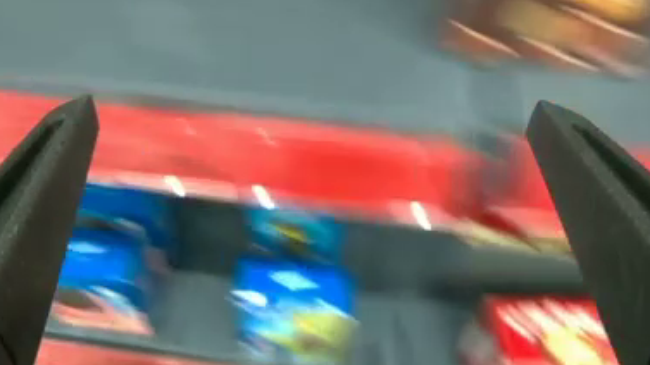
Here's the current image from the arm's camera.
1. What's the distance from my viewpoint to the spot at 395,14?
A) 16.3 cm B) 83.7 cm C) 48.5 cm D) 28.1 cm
D
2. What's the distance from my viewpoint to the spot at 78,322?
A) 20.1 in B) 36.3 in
A
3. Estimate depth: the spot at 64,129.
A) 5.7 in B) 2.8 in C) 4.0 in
C
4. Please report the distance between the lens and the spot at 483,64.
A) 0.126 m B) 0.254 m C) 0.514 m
B
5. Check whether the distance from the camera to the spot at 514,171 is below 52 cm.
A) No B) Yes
B
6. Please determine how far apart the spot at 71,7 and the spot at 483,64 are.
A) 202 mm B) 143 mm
A
